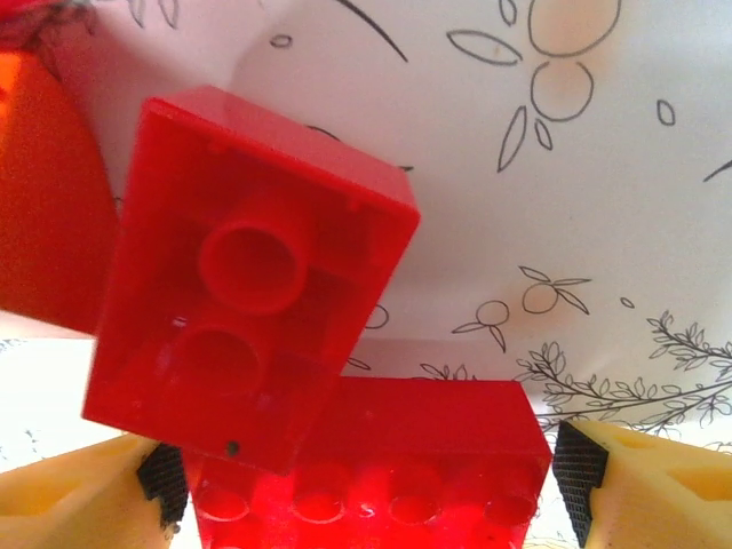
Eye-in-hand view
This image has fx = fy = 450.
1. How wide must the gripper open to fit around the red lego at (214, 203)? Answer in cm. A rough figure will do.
3
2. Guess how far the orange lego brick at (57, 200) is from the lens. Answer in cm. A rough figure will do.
6
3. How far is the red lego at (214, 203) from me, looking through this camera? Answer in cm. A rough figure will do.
5
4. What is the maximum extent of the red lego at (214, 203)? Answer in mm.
50
